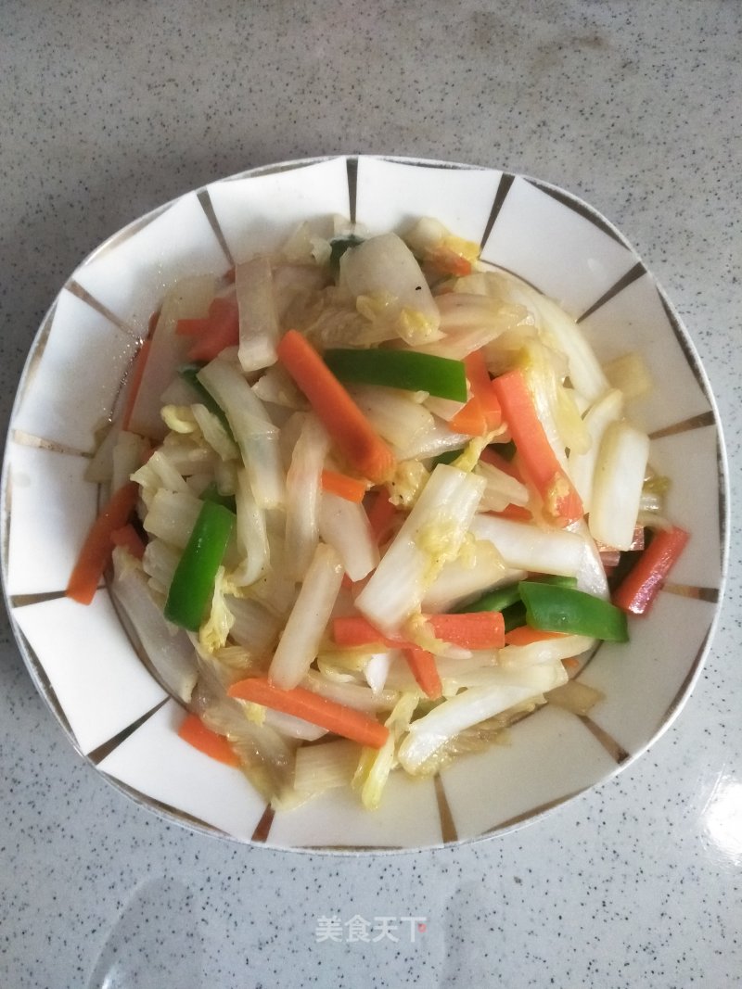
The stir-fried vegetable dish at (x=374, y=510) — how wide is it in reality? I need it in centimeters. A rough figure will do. 16 centimeters
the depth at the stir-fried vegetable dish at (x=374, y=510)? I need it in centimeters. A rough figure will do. 29 centimeters
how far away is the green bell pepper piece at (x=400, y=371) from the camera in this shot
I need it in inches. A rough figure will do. 11 inches
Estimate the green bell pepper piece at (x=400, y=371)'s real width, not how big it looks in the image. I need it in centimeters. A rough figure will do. 1 centimeter
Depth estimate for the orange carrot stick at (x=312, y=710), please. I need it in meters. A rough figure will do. 0.29 meters
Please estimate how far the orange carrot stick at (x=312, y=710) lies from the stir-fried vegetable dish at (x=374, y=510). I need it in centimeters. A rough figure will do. 6 centimeters
